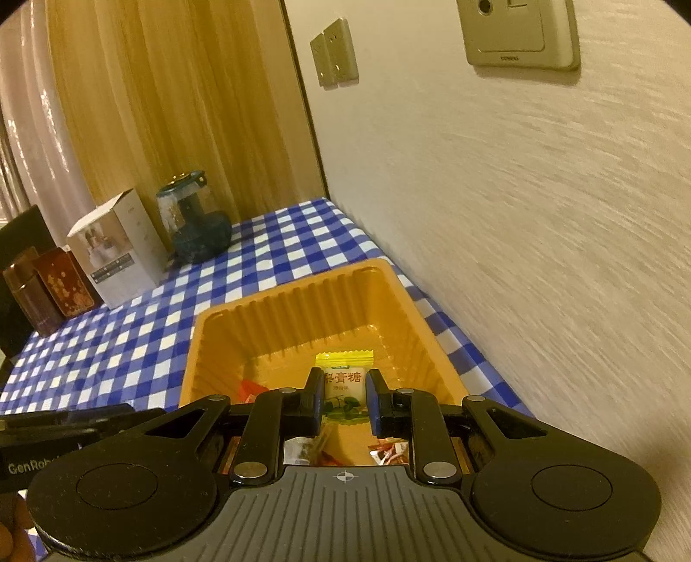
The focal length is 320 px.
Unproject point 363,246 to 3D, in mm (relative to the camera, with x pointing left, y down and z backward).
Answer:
(-31, -80, -491)

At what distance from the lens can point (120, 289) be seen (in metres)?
0.521

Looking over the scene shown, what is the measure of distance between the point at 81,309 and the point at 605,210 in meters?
0.825

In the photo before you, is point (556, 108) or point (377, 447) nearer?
point (556, 108)

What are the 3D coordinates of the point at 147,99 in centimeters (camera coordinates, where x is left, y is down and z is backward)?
(38.7, -39.5, -46.4)

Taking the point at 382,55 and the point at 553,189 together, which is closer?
the point at 553,189

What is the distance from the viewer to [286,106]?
573 mm

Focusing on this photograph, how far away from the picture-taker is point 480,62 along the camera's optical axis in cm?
14.4

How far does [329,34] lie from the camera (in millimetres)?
322

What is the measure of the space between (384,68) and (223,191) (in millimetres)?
473

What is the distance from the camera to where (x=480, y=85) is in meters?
0.161

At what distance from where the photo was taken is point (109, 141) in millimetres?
475

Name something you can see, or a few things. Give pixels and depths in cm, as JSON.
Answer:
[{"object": "tray", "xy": [281, 298], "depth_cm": 33.0}, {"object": "yellow-green candy packet", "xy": [343, 389], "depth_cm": 13.6}]

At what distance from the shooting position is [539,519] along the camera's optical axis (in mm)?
38

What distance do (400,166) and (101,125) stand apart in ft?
1.992

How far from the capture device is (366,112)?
1.136ft

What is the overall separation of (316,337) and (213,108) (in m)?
0.510

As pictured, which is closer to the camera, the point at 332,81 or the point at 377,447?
the point at 377,447
